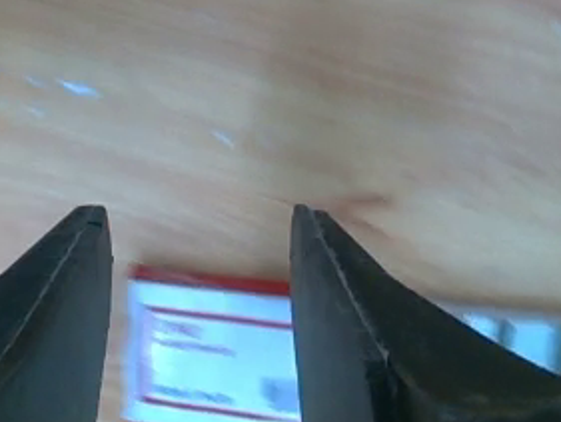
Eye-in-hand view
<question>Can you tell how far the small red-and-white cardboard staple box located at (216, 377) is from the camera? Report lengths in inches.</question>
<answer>8.5 in</answer>
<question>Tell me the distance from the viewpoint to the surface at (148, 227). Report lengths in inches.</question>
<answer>8.7 in</answer>
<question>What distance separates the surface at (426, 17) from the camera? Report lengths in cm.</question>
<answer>20.0 cm</answer>
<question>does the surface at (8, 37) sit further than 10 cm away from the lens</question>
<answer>yes</answer>
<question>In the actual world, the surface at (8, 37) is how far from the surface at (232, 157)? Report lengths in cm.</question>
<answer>6.4 cm</answer>
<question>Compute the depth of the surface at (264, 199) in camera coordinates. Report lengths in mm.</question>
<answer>215 mm</answer>
